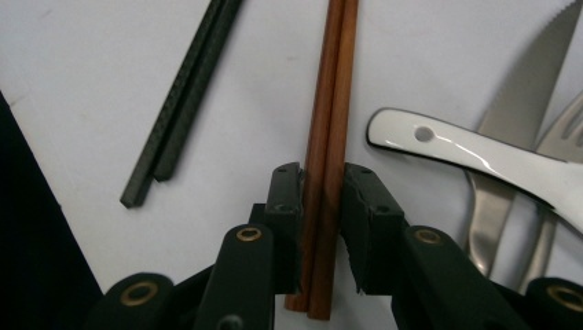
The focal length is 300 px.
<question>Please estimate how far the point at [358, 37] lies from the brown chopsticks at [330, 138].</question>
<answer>6.1 cm.</answer>
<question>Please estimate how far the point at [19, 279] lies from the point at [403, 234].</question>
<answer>14.3 cm.</answer>
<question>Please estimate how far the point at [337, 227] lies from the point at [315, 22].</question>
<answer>9.5 cm.</answer>
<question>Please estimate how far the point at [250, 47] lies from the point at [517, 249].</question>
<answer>13.0 cm.</answer>
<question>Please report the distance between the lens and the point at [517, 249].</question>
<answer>10.5 cm.</answer>
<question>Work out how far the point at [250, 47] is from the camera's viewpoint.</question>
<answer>13.1 cm.</answer>
